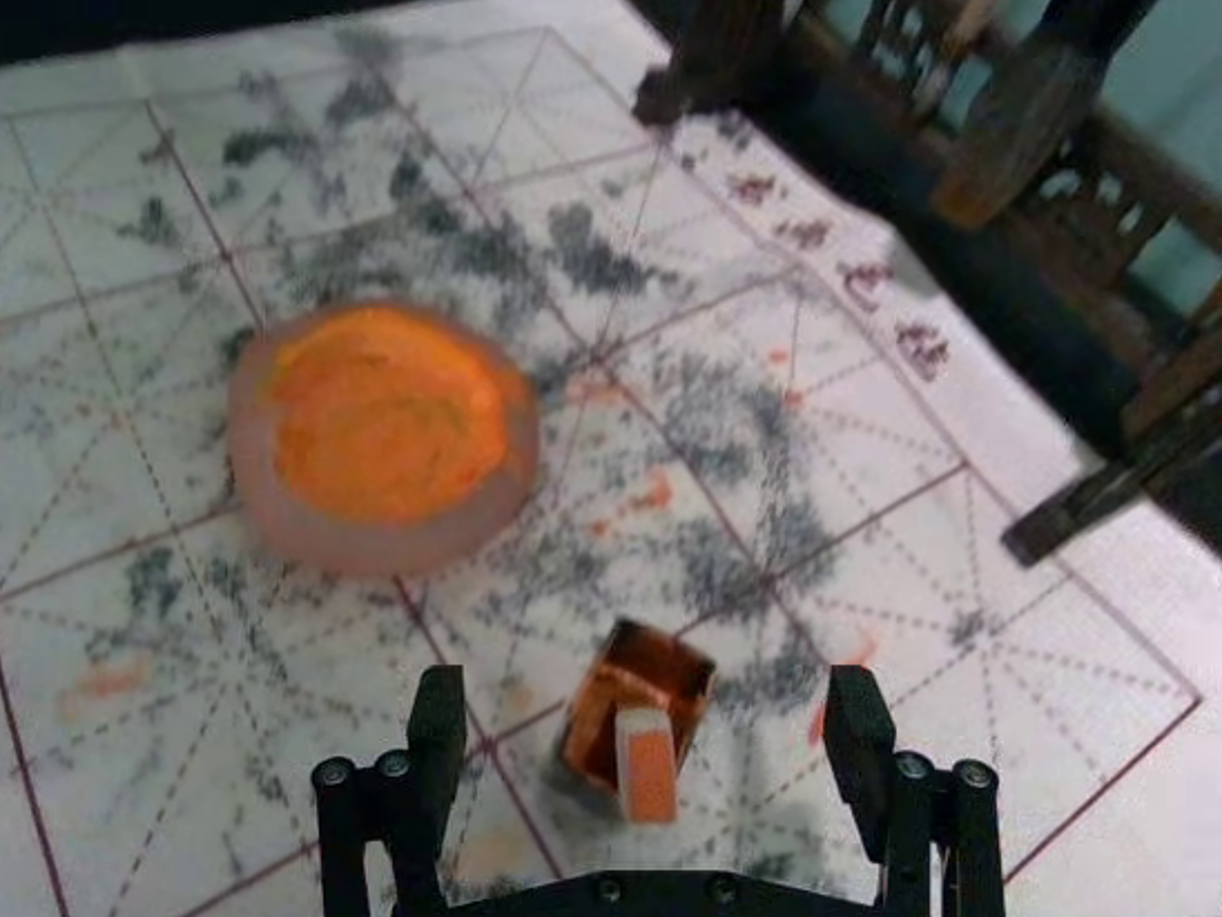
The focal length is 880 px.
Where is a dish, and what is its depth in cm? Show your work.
Location: (366, 543)
Edges: (230, 440), (538, 440)
Size in pixels = 538 - 230 = 308 px
Actual size: about 9.2 cm
Depth = focal length * actual size / size in pixels = 880 * 9.2 / 308 = 26.3 cm
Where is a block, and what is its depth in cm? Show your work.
Location: (647, 766)
Edges: (644, 707), (648, 821)
Size in pixels = sqrt((648 - 644)^2 + (821 - 707)^2) = 114 px
Actual size: about 2.2 cm
Depth = focal length * actual size / size in pixels = 880 * 2.2 / 114 = 17.0 cm
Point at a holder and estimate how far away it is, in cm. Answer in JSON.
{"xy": [658, 663], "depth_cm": 20.8}
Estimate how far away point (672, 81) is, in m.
0.396
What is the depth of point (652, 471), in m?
0.288
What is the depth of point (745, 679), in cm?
25.4
